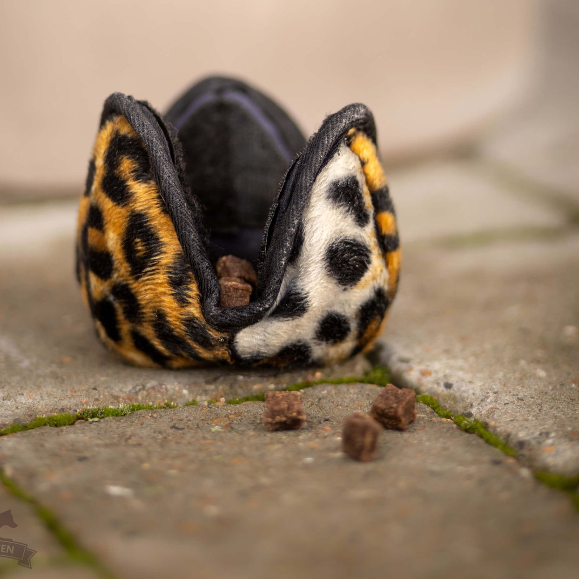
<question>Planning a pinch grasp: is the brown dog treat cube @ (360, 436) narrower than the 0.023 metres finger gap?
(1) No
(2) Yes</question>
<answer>(2)</answer>
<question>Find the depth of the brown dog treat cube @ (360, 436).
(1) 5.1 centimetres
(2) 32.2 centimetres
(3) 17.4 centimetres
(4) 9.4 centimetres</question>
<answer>(2)</answer>
